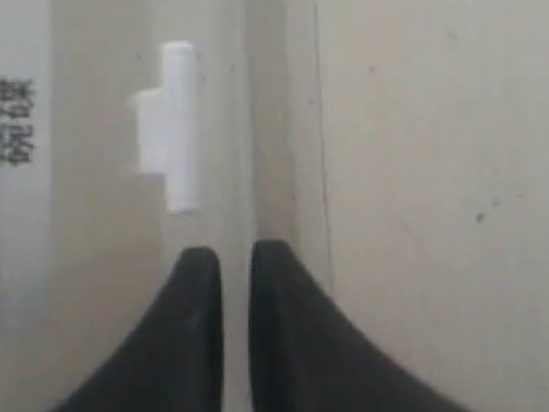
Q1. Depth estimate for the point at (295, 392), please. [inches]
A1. 3.0 inches

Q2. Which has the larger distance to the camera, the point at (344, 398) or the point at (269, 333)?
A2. the point at (269, 333)

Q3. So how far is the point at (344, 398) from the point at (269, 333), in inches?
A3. 0.9 inches

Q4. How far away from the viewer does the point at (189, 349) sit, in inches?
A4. 3.4 inches

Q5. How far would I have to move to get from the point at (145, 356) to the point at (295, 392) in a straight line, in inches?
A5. 0.8 inches

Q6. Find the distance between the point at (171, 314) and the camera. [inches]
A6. 3.8 inches

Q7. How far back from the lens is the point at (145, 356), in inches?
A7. 3.4 inches

